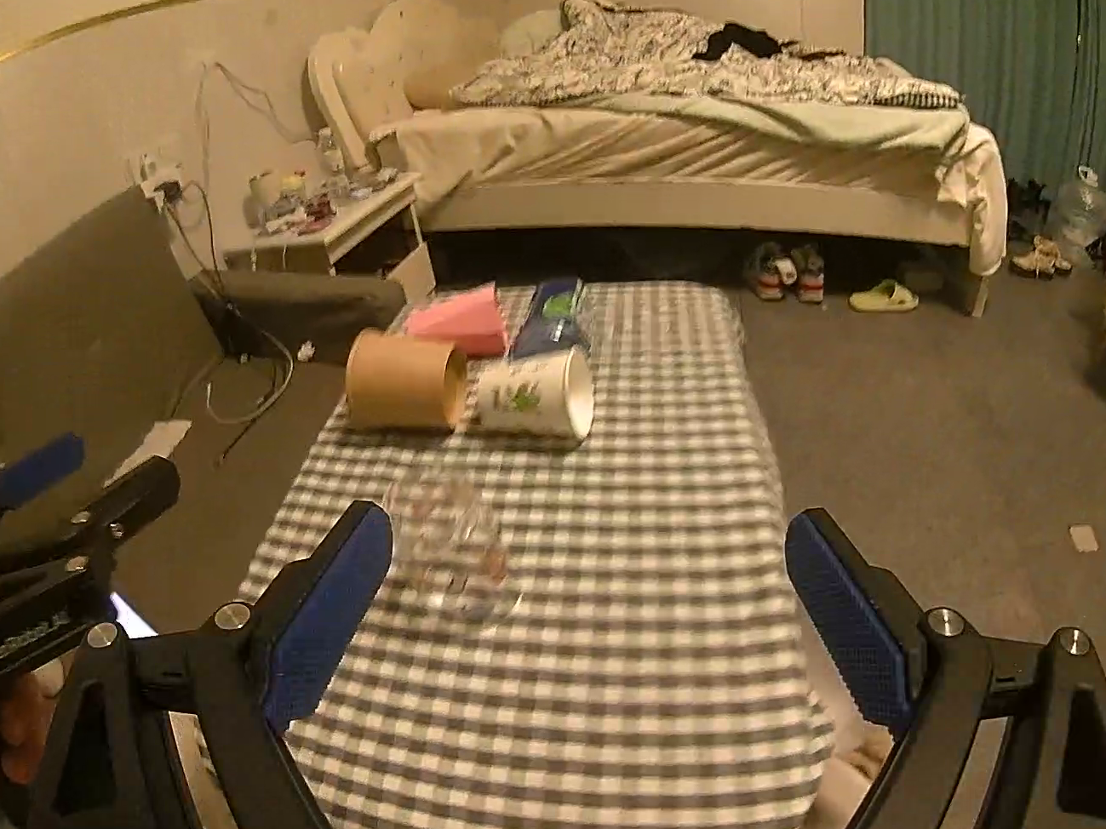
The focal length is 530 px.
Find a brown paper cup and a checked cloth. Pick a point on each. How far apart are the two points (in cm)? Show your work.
Brown paper cup: at (399, 380), depth: about 41.1 cm
Checked cloth: at (635, 727), depth: about 23.9 cm
Offset across the image: about 26.1 cm
Depth offset = 41.1 - 23.9 = 17.2 cm
Straight-line distance = sqrt(offset across the image^2 + depth offset^2) = sqrt(26.1^2 + 17.2^2) = 31.3 cm
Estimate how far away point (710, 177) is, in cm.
136.5
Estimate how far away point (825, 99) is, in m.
1.223
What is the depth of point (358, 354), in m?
0.414
